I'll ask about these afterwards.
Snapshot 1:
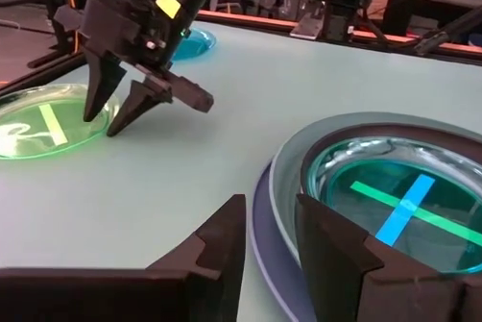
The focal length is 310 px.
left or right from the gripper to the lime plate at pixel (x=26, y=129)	left
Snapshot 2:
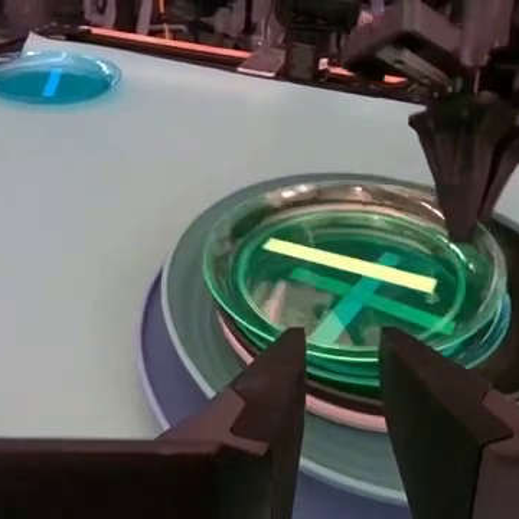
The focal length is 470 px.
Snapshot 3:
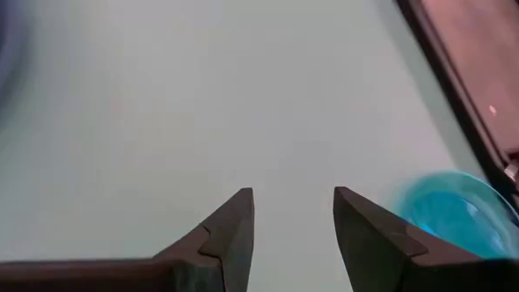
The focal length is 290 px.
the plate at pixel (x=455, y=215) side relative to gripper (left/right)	right
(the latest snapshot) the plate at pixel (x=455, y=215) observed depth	10.9 inches
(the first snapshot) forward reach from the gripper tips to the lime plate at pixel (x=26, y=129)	9.2 inches
